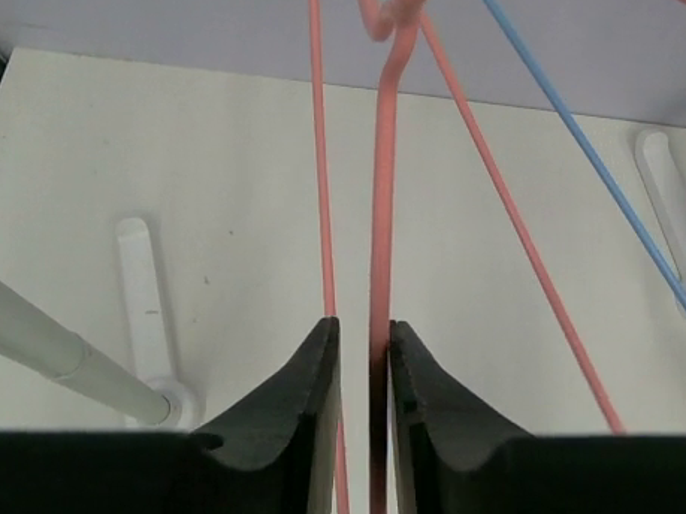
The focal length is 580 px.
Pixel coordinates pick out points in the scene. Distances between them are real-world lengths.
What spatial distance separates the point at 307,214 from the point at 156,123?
18.7cm

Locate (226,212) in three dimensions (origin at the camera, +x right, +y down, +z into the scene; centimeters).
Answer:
(-11.4, -4.3, 58.1)

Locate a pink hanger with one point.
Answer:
(383, 181)

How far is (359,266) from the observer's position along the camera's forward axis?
1.854ft

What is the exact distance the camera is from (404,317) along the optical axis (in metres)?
0.55

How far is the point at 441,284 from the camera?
0.56 m

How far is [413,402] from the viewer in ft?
0.30

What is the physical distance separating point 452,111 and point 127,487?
25.04 inches

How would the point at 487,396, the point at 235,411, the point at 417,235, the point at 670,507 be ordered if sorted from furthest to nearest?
the point at 417,235 > the point at 487,396 > the point at 235,411 > the point at 670,507

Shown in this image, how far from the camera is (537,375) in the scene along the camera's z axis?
531mm

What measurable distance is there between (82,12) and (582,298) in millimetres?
564

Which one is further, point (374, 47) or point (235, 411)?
point (374, 47)

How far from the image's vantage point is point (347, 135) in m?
0.62

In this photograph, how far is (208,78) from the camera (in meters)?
0.64

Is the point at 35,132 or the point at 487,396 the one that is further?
the point at 35,132

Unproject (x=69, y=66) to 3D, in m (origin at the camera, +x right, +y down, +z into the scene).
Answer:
(-0.291, -0.203, 0.635)

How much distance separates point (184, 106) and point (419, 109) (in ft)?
0.82

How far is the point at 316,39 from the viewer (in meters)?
0.52
